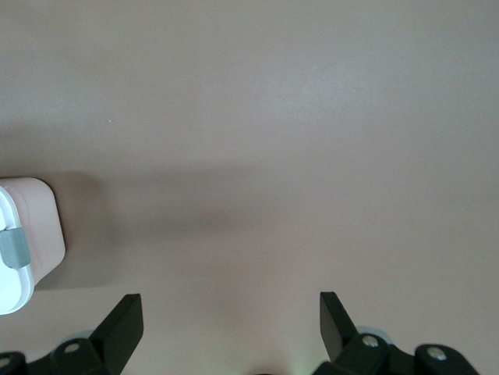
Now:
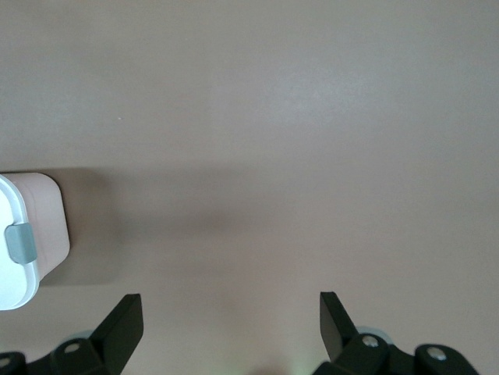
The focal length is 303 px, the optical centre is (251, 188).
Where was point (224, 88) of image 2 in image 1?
[214, 87]
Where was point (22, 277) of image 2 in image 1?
[16, 282]
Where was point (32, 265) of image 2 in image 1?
[26, 269]
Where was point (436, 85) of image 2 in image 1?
[426, 78]
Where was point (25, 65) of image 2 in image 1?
[14, 70]
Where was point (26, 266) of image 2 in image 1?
[20, 270]
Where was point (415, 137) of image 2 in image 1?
[407, 131]
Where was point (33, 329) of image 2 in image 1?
[33, 332]
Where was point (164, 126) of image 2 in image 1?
[154, 127]
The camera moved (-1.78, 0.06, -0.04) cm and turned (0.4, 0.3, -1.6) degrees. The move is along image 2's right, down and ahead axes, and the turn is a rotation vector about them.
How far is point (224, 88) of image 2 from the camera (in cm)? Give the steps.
In image 1: (214, 87)
Lens distortion: small
Corrected for the turn = (214, 87) rotated by (-0.4, -0.3, 1.6) degrees = (215, 88)
Parallax in x = 215 - 224 = -9 px, too small to triangulate
Depth ~ 55.8 cm
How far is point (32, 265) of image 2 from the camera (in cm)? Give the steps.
In image 1: (26, 269)
Lens distortion: small
Corrected for the turn = (26, 269) rotated by (-0.4, -0.3, 1.6) degrees = (21, 265)
Parallax in x = 21 - 32 = -11 px
Pixels from centre = 21 - 251 = -230 px
Depth = (focal length * move right - pixels from centre * move ahead) / parallax = (303 * (-1.78) - (-230) * (-0.04)) / (-11) = (-539.34 - 9.2) / (-11) = -548.54 / (-11) = 49.9 cm
